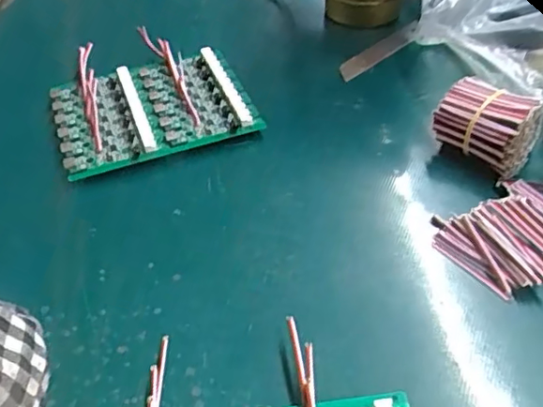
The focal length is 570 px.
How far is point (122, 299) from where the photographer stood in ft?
0.949

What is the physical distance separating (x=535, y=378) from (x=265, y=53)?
0.316 metres

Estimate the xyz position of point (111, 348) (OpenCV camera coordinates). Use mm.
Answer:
(-76, 69, 271)

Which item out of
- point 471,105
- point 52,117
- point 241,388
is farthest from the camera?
point 52,117

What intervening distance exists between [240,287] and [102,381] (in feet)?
0.260

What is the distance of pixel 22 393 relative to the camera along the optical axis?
207mm

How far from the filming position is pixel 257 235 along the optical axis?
0.317 m

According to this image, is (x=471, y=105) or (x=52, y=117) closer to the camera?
(x=471, y=105)

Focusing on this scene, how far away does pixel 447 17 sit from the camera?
40.2 cm

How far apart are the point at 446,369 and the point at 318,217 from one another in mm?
109

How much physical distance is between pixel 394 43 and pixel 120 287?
0.276 m

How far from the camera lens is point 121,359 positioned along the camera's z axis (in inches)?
10.48

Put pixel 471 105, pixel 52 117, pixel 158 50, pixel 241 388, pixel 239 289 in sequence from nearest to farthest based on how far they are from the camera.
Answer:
pixel 241 388 < pixel 239 289 < pixel 471 105 < pixel 52 117 < pixel 158 50

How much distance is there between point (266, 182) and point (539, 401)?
0.603ft

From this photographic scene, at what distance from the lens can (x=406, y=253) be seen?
0.969ft

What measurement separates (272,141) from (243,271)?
4.28 inches

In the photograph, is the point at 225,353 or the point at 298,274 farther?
the point at 298,274

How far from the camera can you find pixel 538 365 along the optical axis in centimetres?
24.7

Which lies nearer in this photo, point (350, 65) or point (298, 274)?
point (298, 274)

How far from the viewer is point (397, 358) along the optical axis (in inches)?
10.02

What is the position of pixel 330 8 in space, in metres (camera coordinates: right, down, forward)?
(0.047, -0.155, 0.455)

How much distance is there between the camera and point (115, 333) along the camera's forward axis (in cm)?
27.6

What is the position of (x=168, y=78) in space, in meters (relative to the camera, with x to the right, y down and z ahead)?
(-0.073, -0.089, 0.407)
